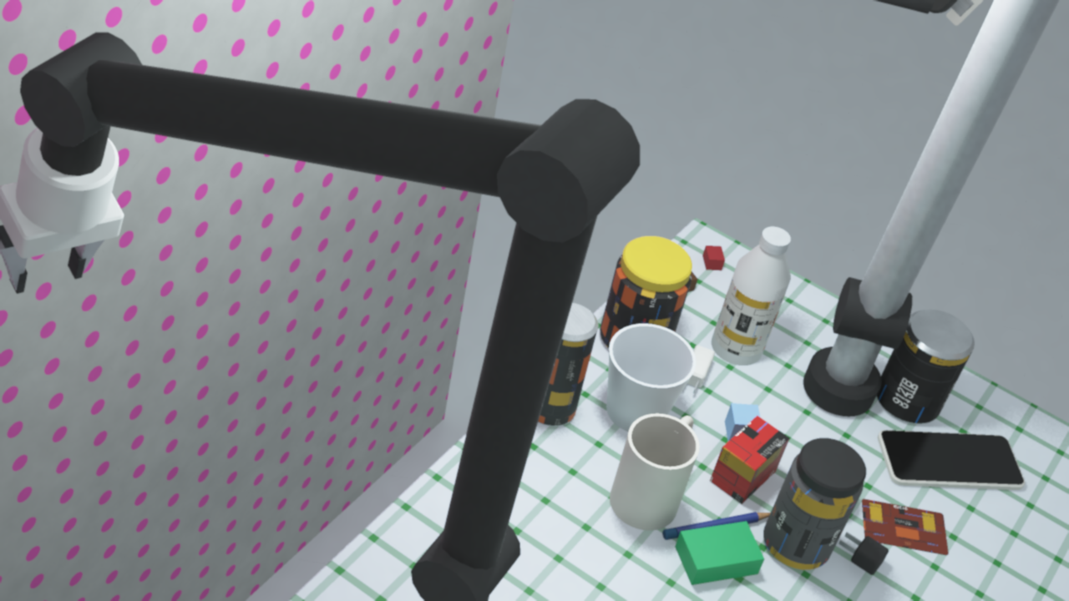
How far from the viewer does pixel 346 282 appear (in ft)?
5.80

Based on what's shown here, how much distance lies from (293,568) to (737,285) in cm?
86.6

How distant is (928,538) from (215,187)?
2.616 ft

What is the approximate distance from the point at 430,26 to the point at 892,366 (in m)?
0.64

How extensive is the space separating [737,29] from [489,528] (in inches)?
95.77

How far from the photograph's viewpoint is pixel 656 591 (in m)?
1.34

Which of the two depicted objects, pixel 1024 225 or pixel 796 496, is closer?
pixel 796 496

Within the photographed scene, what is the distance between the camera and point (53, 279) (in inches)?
50.48

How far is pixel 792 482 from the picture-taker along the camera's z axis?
1332 mm

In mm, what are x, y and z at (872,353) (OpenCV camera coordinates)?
(355, 56, 1504)

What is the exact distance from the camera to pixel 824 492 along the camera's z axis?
1.31 meters

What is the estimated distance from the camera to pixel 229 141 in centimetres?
94.3

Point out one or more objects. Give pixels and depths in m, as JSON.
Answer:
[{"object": "jar", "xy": [814, 503], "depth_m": 1.318}, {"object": "bottle", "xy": [753, 300], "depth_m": 1.515}]

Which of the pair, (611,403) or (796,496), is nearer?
(796,496)

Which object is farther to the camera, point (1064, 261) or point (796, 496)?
point (1064, 261)

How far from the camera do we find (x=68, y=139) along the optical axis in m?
1.01

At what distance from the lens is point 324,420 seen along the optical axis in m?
1.92

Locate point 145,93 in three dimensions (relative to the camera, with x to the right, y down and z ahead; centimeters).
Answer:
(-26.3, -14.0, 96.7)
